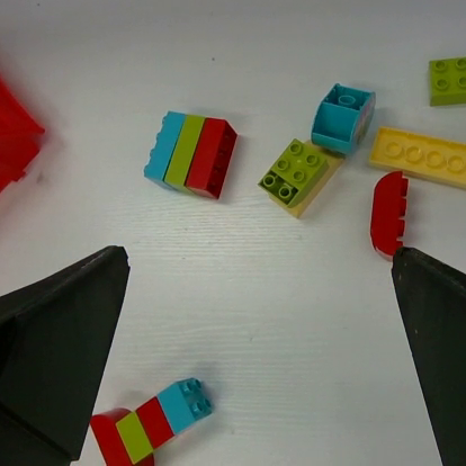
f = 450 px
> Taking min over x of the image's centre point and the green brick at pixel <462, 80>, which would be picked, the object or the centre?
The centre
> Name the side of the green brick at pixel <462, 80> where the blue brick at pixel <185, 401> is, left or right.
Left
